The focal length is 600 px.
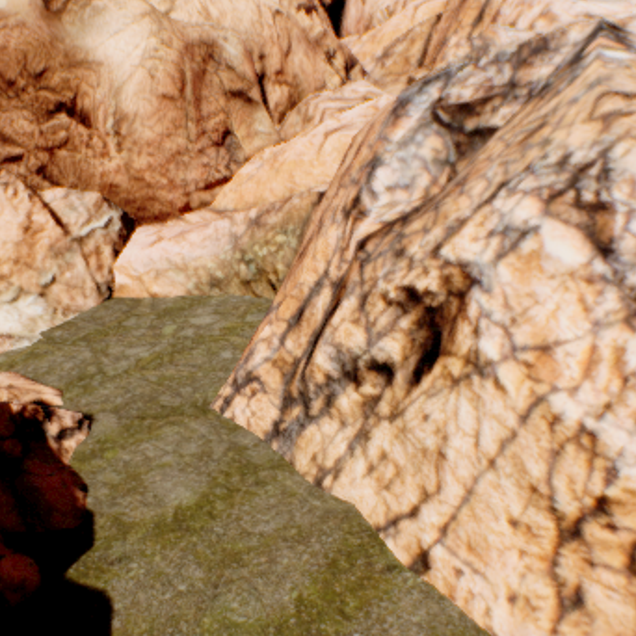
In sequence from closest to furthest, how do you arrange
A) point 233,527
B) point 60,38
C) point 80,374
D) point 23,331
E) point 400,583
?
point 400,583, point 233,527, point 80,374, point 23,331, point 60,38

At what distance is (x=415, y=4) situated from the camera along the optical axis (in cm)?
5110

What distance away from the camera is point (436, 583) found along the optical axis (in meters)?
8.69

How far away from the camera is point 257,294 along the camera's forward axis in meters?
20.5

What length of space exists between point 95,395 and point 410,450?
8.41 m

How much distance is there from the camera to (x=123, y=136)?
72.3 feet

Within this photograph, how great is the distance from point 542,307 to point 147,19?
1935 cm

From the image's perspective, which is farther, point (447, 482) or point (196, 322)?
point (196, 322)

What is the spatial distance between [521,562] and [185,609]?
15.4 ft

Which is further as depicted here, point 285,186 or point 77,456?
point 285,186

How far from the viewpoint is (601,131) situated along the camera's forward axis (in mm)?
8635

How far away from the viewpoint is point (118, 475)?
36.1 ft

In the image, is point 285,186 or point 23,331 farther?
point 285,186

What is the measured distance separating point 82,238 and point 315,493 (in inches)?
571

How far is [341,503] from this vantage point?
10.5 metres

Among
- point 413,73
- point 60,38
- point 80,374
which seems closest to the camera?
point 80,374

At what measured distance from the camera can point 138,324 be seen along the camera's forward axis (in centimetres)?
1875

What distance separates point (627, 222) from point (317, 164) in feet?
53.1

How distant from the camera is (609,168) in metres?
8.37

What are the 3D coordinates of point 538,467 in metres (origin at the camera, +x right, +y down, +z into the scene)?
(2.69, 1.93, 7.76)

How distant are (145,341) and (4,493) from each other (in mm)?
7977

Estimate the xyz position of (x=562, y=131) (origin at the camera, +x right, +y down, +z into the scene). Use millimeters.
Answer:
(3091, -2331, 8970)

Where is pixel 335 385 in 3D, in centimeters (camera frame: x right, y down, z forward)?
(26, 127, 1071)
